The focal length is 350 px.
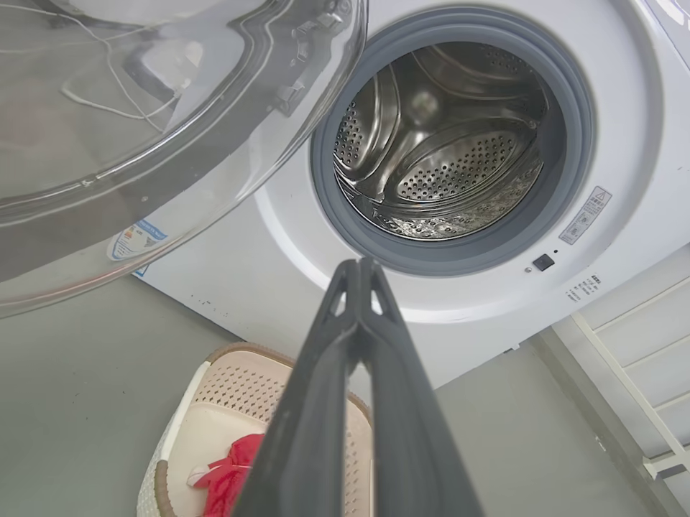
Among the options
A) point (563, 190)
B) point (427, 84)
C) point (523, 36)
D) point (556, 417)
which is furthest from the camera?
point (556, 417)

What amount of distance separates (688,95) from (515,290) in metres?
0.315

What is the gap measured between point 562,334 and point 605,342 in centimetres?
19.9

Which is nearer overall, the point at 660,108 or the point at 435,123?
the point at 660,108

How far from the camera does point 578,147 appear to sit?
15.58 inches

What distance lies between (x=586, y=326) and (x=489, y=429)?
1.109 meters

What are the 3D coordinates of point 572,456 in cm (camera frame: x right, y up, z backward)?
(83.7, -73.3, -123.3)

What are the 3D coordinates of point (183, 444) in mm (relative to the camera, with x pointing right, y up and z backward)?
(-230, -267, -513)

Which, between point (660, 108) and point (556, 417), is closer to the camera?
point (660, 108)

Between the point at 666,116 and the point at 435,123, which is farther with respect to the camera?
the point at 435,123

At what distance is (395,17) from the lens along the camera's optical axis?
359mm

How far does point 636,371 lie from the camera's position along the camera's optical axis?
62.43 inches

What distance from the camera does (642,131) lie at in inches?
14.65

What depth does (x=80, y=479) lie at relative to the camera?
0.430 m

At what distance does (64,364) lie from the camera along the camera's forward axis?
19.41 inches

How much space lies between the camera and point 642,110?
36.1 centimetres

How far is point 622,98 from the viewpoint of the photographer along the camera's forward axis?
0.358 meters

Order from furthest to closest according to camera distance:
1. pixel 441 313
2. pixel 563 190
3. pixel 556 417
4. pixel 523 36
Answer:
1. pixel 556 417
2. pixel 441 313
3. pixel 563 190
4. pixel 523 36

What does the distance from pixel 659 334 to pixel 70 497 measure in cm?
209.6

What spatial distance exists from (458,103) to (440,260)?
41.2 cm

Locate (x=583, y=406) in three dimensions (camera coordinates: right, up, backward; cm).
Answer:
(113.2, -71.0, -159.3)

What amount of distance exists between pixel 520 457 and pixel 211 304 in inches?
39.63

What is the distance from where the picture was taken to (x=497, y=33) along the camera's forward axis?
1.149 feet
